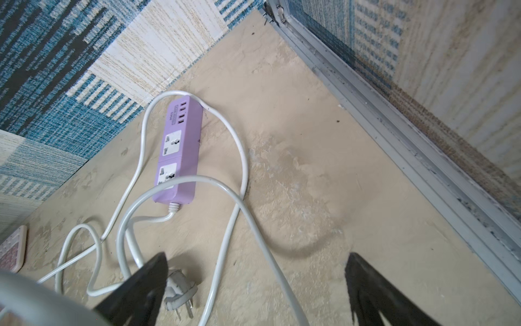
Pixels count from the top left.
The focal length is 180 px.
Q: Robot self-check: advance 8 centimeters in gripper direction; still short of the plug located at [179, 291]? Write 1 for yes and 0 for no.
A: 0
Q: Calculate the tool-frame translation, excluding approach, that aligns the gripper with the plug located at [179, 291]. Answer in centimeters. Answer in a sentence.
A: It's 8.4 centimeters left and 11.4 centimeters down in the gripper's frame.
